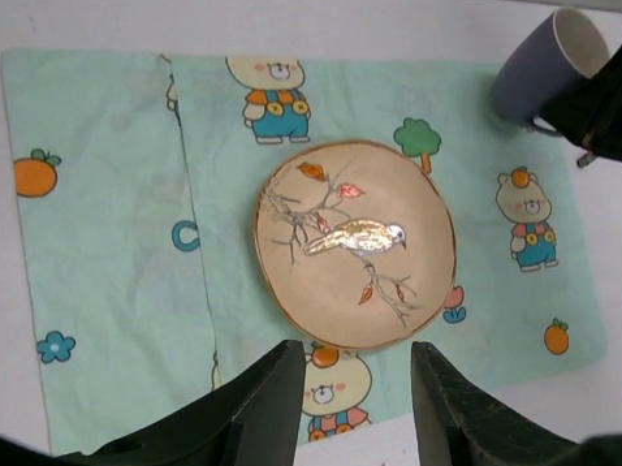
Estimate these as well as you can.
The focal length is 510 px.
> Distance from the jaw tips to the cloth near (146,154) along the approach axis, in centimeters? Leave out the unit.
28.3
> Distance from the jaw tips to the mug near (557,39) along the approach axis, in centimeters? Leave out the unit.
39.2
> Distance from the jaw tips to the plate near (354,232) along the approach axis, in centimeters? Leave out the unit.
27.1
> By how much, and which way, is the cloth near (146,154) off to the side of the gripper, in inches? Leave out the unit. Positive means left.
+7.4
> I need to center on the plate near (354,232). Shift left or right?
left
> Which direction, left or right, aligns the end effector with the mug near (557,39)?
right
